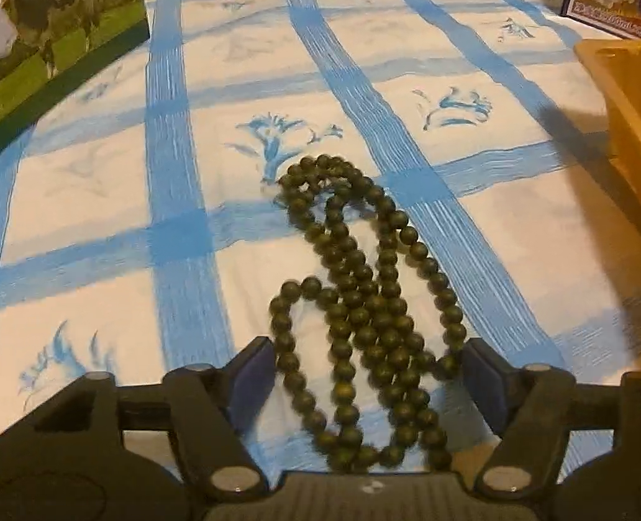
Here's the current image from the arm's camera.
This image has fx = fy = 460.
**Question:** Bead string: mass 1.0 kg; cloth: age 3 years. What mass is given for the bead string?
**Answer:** The bead string's mass is given as 1.0 kg.

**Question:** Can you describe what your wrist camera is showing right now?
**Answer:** A long string of dark green beads lies in loops on a white cloth with blue stripes and blue plant-like designs. My gripper's two dark fingers reach in from the bottom of the view. Part of a yellow-orange container is at the right edge, and a flat item with a green picture is in the upper left corner.

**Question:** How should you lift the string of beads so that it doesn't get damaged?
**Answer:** I should grip several strands together gently and lift slowly, so that the string doesn't snag or snap.

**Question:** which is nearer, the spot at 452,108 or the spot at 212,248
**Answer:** The spot at 212,248.

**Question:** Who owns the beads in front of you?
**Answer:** I can't tell from the photo who owns them.

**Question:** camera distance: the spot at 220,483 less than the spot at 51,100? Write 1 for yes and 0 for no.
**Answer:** 1

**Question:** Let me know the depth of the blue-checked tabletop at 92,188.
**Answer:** 0.226 meters.

